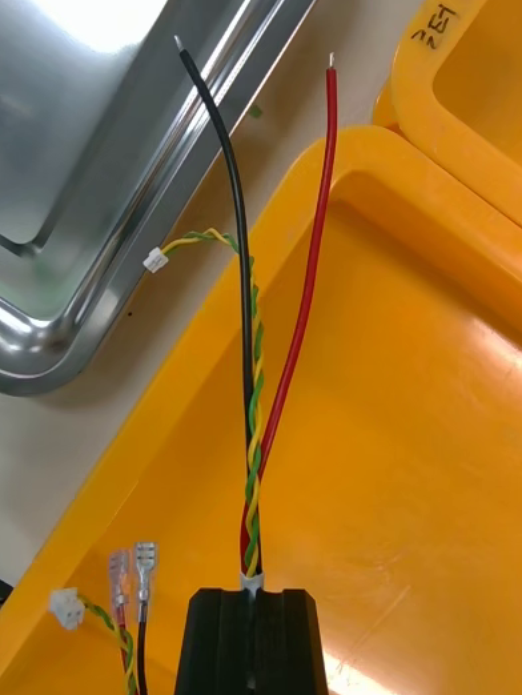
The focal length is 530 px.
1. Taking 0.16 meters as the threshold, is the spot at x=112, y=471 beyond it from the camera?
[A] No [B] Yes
B
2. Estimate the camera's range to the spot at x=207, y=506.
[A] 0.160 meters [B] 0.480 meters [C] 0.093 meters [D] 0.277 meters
D
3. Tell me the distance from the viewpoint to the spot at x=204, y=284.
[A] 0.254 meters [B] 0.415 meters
A
